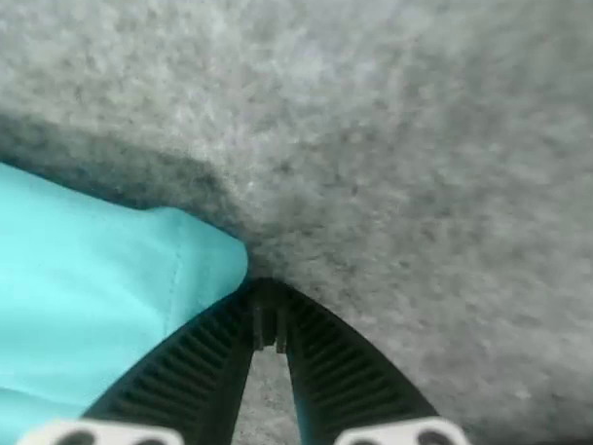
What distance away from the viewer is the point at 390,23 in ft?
0.280

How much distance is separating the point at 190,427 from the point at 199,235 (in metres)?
0.043

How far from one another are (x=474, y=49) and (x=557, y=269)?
5.9 centimetres

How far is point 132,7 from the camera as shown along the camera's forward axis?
0.089m

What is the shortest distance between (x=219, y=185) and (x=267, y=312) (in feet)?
0.111

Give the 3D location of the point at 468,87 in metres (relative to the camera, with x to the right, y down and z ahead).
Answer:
(0.035, -0.028, 0.090)

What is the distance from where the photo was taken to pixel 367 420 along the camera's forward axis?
0.082m

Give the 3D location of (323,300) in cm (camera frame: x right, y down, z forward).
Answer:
(0.7, 2.1, 11.8)

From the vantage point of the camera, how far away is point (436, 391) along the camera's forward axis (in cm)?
13.3

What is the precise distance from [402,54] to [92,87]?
67mm

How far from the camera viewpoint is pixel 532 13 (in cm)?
8.3

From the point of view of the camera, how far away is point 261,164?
0.101 metres

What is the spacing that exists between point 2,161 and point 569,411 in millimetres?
173

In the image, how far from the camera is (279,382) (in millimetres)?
138

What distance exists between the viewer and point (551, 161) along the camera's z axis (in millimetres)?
96

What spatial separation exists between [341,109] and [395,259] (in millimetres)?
41

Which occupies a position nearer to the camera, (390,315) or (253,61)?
(253,61)

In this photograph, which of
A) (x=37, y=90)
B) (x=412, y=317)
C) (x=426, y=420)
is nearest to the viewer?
(x=426, y=420)

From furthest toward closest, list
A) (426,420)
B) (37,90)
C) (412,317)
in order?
(412,317)
(37,90)
(426,420)

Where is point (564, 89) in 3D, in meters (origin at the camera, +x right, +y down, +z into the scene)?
(0.055, -0.027, 0.089)

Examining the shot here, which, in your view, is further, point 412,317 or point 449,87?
point 412,317

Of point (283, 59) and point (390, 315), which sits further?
point (390, 315)

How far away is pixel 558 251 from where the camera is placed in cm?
10.7
